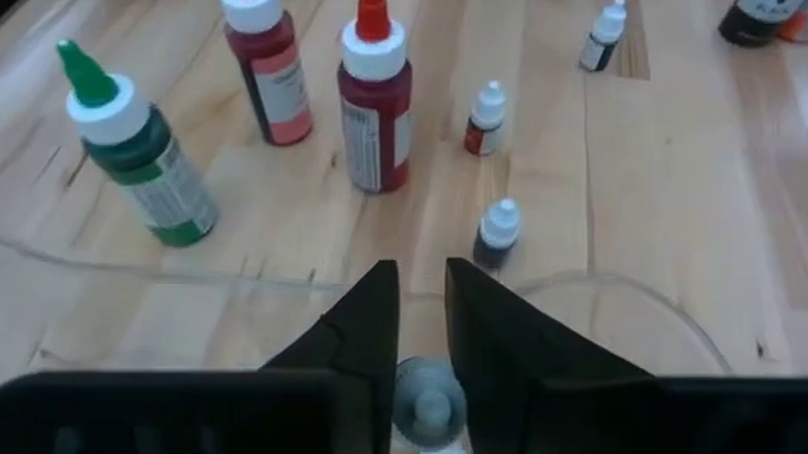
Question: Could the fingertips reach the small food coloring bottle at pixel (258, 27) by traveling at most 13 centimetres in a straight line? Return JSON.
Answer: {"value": false}

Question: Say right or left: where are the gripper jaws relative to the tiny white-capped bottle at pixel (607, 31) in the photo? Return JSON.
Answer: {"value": "left"}

